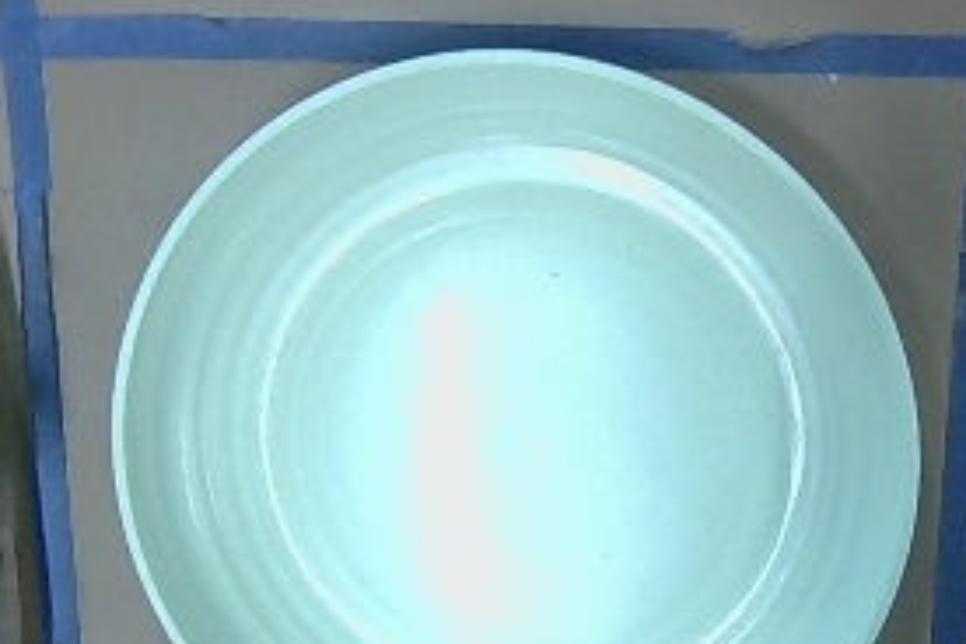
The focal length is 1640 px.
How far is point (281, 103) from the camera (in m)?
0.403
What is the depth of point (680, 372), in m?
0.408
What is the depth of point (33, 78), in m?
0.406
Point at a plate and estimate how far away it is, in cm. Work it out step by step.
Location: (516, 400)
Endpoints: (113, 444), (918, 444)
Apparent size = 918 - 113 = 805 px
Physical size: about 19.6 cm
Distance from the camera = focal length * physical size / apparent size = 1640 * 19.6 / 805 = 39.9 cm
